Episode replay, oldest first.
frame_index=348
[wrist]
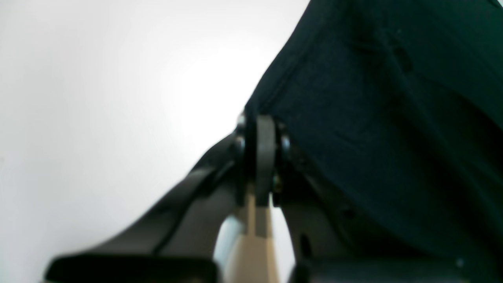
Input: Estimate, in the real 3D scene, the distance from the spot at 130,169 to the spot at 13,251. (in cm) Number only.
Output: 5.3
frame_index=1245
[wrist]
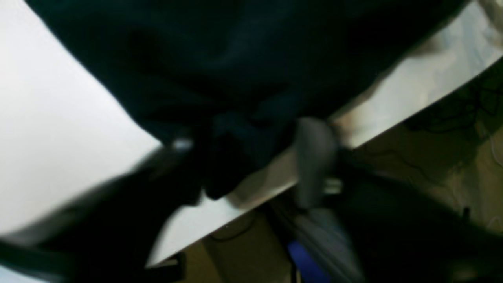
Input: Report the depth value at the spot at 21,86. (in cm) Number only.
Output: 13.0
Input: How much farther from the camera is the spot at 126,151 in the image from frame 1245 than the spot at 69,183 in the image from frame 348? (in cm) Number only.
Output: 4.0
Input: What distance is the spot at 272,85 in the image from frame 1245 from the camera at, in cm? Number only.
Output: 11.9
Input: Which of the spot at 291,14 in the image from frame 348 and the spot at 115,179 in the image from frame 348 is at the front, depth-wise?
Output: spot at 115,179 in the image from frame 348
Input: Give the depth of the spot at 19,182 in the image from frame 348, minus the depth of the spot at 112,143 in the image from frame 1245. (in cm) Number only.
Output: -4.5
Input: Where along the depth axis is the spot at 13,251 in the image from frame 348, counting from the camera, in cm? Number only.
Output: 8.4
